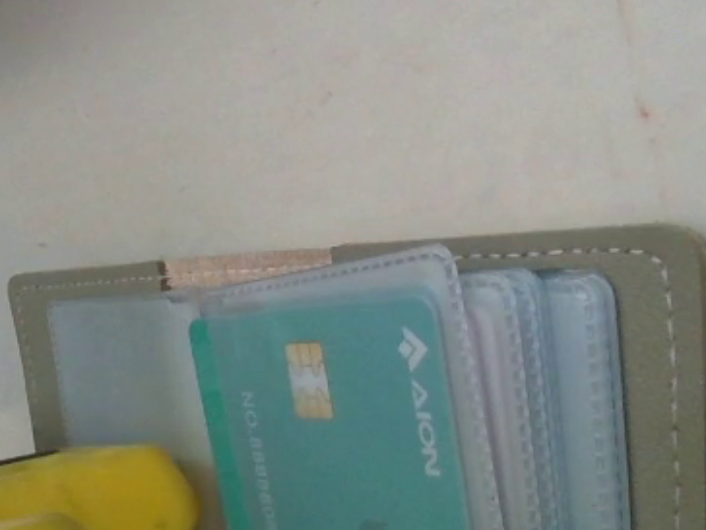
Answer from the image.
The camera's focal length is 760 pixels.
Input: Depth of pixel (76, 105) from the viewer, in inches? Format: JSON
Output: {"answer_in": 7.2}
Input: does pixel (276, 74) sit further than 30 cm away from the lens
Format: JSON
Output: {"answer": false}
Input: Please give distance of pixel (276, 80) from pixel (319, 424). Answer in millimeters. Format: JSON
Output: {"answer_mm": 55}
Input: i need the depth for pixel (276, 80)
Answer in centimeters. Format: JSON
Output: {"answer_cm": 12.6}
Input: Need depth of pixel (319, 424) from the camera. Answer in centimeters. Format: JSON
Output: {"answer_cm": 10.6}
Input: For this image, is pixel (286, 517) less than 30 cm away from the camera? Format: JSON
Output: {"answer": true}
